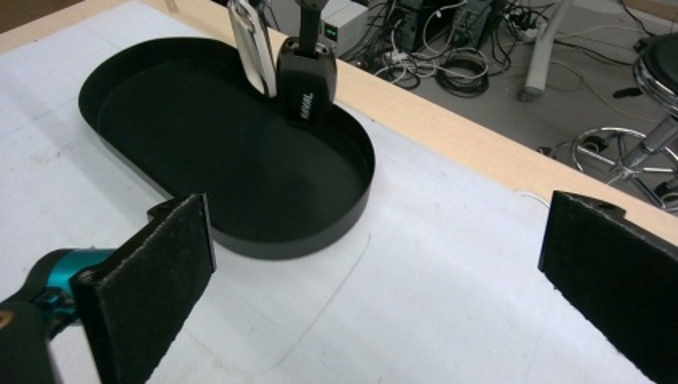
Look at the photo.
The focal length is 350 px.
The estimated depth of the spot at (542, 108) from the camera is one thousand three hundred thirty-three millimetres.
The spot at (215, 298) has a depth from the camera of two hundred thirty-seven millimetres.
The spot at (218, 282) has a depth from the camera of two hundred forty-four millimetres.
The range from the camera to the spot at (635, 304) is sixty-eight millimetres.
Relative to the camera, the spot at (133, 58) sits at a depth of three hundred fifty-nine millimetres.
